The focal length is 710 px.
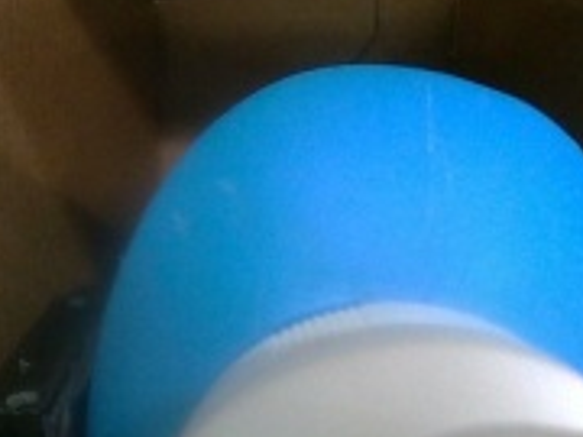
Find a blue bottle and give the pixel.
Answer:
(374,270)

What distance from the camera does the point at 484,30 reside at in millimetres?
193

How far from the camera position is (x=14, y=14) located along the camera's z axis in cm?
10.9

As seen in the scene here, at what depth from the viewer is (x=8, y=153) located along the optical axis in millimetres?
105

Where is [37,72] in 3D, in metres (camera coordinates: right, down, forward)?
(-0.043, -0.025, 0.119)

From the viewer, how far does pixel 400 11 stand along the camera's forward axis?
228mm

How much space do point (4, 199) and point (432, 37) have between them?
161 mm

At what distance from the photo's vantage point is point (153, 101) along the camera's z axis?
0.706 feet

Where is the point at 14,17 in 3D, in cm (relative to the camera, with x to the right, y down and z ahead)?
(-4.3, -3.1, 10.9)

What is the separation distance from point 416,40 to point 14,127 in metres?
0.151

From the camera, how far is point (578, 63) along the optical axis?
0.114 meters

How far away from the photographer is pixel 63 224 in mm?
126

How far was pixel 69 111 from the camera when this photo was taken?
0.136 m
